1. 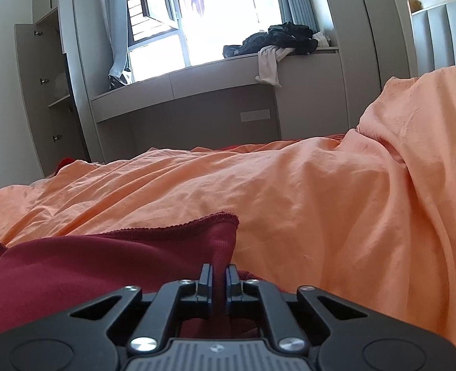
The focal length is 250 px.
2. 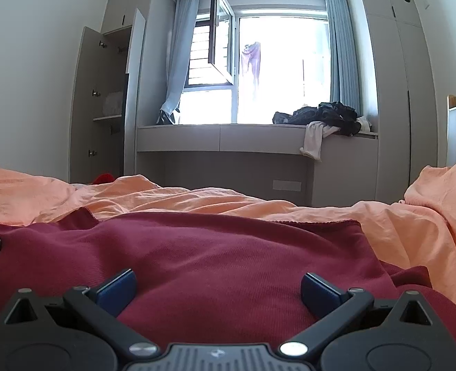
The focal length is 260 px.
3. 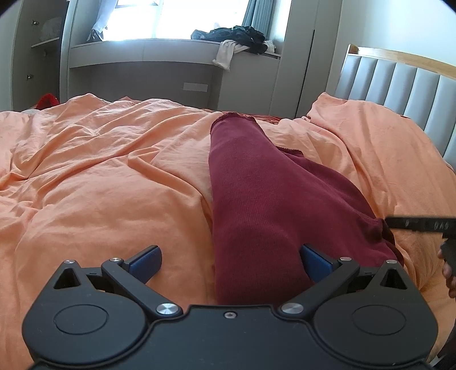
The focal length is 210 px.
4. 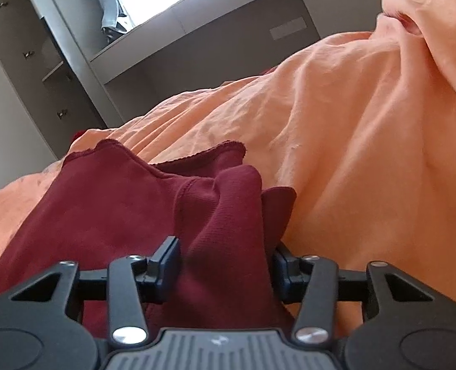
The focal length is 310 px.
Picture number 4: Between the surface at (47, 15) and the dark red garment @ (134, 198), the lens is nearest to the dark red garment @ (134, 198).
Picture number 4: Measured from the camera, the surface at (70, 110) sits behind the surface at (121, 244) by 207.1 centimeters.
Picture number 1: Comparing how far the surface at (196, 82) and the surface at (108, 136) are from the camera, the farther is the surface at (108, 136).
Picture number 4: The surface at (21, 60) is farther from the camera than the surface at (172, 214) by 167.5 centimeters.
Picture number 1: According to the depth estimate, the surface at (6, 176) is 136.9 centimeters from the camera.
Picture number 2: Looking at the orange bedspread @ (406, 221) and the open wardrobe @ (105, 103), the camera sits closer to the orange bedspread.
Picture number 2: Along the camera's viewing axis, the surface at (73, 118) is 187.7 centimeters out.
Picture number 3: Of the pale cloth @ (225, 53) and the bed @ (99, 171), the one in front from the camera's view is the bed.
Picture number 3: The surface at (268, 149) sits 20.6 centimeters from the camera.
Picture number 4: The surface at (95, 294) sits 8.3 centimeters from the camera.
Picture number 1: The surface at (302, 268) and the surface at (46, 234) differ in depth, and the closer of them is the surface at (302, 268).
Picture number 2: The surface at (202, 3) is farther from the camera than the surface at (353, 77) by 31.9 centimeters.
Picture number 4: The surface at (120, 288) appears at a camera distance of 7.6 centimeters.
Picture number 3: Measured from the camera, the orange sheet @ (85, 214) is 16.4 centimeters away.
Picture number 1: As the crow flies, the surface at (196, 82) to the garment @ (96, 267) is 163.4 centimeters.
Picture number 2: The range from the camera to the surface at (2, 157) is 124.8 centimeters.
